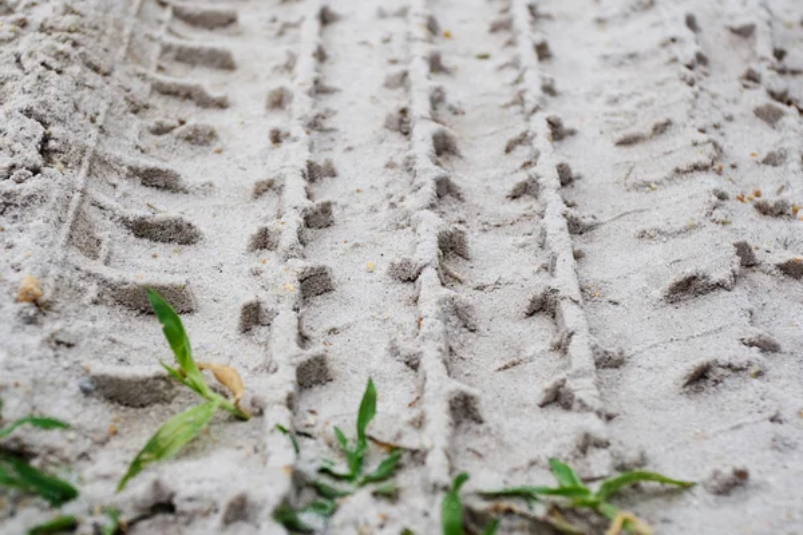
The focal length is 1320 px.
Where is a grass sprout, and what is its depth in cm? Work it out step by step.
Pixel: (192, 380)
Edges: (170, 458), (175, 313)
Size in the image = sqrt((175 - 170)^2 + (458 - 313)^2) = 145 px
Physical size ≈ 4.6 cm
Depth = focal length * physical size / size in the image = 1320 * 4.6 / 145 = 41.9 cm
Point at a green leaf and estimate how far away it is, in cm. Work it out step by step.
Pixel: (540, 492)
Edges: (479, 492), (590, 492)
Size in the image = 590 - 479 = 111 px
Physical size ≈ 3.4 cm
Depth = focal length * physical size / size in the image = 1320 * 3.4 / 111 = 40.4 cm
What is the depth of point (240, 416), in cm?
42.5
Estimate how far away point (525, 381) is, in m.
0.452
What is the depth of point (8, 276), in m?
0.445
